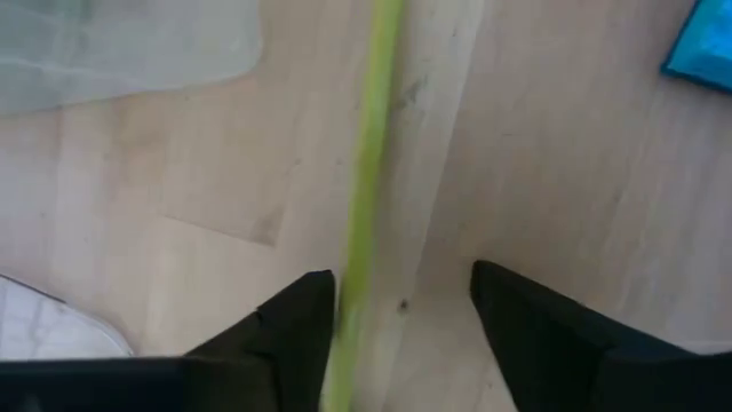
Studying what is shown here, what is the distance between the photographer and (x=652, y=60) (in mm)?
85

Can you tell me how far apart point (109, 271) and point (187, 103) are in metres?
0.07

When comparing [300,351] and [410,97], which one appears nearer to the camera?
[300,351]

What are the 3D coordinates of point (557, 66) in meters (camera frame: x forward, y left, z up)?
(0.090, -0.046, 0.035)

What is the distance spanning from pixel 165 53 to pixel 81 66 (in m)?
0.03

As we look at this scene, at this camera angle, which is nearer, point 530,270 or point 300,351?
point 300,351

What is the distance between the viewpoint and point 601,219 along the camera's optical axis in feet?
0.30

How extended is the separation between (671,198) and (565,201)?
0.02 metres

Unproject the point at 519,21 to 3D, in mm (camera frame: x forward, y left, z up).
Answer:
(90, -37, 46)

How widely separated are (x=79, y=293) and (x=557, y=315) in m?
0.16

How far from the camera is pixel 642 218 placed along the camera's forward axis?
89mm

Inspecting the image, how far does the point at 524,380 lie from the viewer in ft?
0.26

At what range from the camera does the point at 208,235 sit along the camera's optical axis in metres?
0.12

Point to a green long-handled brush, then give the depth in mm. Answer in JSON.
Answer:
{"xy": [368, 149], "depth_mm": 103}

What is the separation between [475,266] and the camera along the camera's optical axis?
0.10 metres

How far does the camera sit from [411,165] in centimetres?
10.1

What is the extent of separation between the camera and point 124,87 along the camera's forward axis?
119mm
